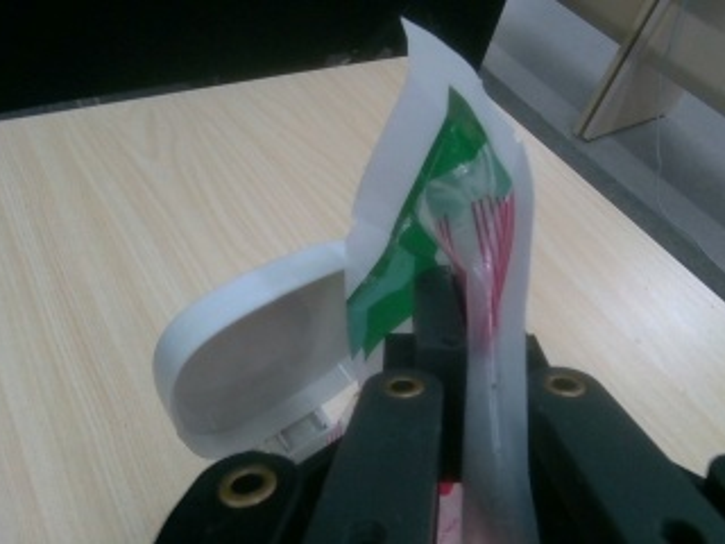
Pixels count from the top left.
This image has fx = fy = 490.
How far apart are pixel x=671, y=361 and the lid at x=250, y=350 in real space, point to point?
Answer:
~34.9 centimeters
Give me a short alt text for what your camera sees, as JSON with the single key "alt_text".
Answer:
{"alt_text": "Black gripper fingers holding a white and green packet above a light wood-grain table, next to an open white lid"}
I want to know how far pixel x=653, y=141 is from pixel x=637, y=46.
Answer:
~51.1 centimeters
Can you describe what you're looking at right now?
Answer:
My black gripper is holding a partly clear packet with green and white areas and pinkish-red strips showing, over a pale wood-grain table where a white, rounded lid stands open.
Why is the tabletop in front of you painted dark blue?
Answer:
It isn't dark blue; the tabletop is a light, pale wood-grain colour.
